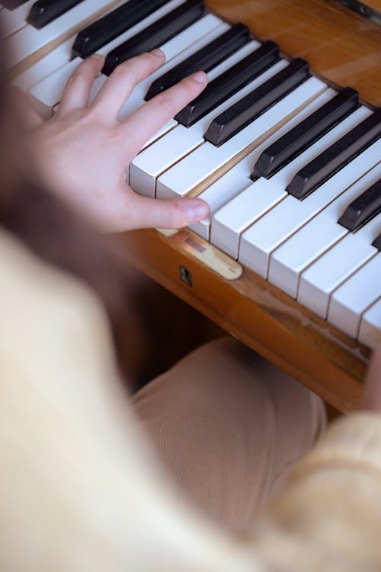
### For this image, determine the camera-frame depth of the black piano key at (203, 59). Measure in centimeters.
99.2 centimeters.

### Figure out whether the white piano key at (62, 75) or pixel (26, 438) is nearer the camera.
Pixel (26, 438).

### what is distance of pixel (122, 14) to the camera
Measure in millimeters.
1025 millimeters.

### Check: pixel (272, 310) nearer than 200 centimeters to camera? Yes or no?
Yes.

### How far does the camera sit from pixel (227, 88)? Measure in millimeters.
975 millimeters.

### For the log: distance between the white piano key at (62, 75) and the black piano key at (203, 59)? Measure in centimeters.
10.3 centimeters.

